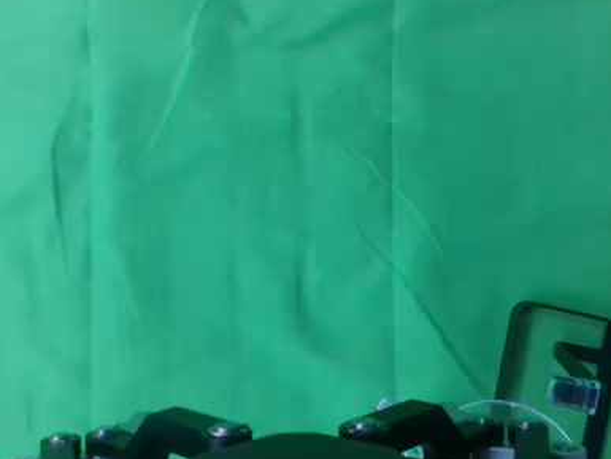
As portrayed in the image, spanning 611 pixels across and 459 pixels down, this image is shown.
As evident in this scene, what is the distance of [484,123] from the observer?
0.428 meters

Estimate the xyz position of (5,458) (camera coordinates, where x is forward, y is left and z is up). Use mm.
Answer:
(429, 177, -134)

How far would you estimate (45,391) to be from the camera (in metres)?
0.428

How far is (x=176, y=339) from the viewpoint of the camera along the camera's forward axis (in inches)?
16.89

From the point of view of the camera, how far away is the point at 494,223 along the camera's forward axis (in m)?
0.430

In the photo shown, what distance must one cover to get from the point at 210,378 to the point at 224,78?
0.587 feet

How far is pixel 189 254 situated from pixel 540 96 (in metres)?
0.230

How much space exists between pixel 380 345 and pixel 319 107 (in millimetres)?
147

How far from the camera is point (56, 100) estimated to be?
423mm

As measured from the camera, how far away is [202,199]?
0.427 m

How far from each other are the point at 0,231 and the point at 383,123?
23.5 cm

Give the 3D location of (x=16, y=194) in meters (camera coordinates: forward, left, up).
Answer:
(0.425, 0.170, 0.021)

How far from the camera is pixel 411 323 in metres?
0.431

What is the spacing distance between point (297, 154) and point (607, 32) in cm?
19.9

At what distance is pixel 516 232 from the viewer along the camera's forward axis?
0.430 metres

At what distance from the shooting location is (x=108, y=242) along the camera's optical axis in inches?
16.79

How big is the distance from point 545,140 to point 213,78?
20.2cm

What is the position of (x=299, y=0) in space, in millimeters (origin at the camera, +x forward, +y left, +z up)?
(423, 4, 136)
